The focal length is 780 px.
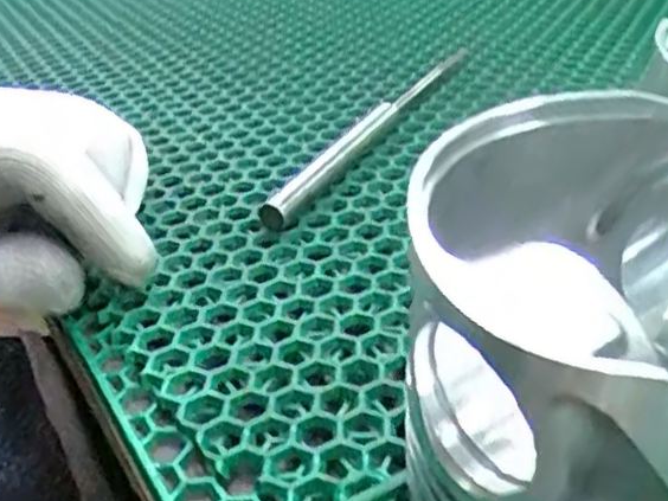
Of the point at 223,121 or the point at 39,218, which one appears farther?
the point at 223,121

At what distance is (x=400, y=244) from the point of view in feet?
0.862

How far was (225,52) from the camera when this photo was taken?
431mm

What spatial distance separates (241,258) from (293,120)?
4.19 inches

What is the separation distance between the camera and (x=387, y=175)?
12.00 inches

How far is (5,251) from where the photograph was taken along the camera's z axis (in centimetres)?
23.9

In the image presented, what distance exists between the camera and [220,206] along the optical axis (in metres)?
0.295

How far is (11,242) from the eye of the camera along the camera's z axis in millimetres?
241

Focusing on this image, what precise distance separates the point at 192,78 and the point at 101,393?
8.94 inches

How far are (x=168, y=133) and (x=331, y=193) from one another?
0.096 meters

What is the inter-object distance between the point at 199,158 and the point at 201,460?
16.6 cm

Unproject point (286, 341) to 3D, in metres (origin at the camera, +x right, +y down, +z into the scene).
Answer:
(-0.014, 0.027, 0.228)

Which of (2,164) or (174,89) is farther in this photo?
(174,89)

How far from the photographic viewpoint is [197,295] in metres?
0.252

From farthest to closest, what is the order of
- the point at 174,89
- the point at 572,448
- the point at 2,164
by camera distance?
the point at 174,89, the point at 2,164, the point at 572,448

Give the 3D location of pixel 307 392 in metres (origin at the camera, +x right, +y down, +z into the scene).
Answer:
(-0.007, 0.038, 0.209)

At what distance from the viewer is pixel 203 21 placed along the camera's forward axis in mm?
481

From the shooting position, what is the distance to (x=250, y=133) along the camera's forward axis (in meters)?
0.348

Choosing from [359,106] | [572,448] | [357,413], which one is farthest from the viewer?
[359,106]

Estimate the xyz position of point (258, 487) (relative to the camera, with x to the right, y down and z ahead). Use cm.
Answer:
(-1.8, 5.7, 18.6)

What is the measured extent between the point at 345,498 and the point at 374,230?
0.376ft

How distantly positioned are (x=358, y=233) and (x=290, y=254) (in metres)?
0.025

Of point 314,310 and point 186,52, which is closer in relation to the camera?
point 314,310
